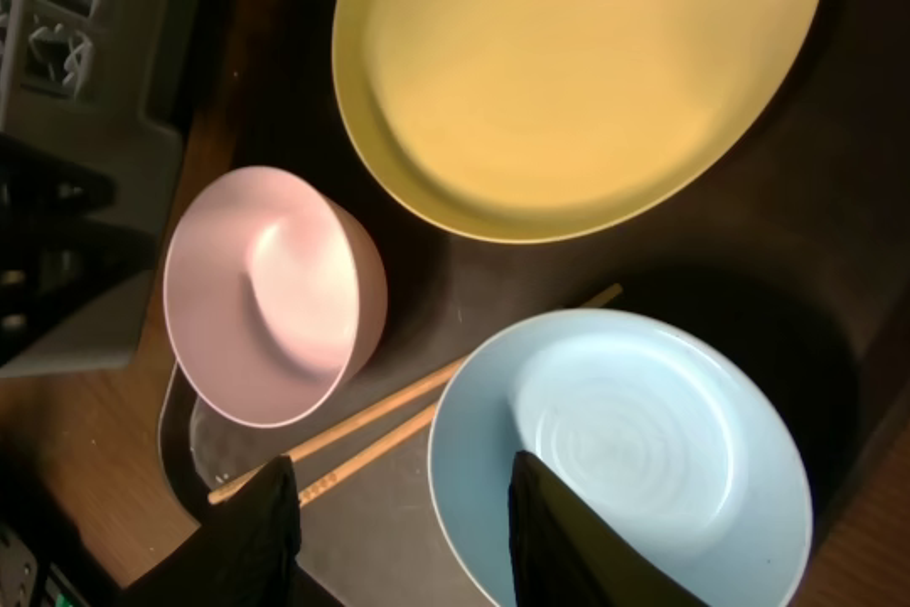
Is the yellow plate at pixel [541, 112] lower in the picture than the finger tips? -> No.
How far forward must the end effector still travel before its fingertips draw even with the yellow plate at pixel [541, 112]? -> 0.170 meters.
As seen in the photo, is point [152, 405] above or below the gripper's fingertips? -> Above.
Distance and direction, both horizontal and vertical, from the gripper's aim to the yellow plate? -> 0.062 meters right; 0.048 meters up.
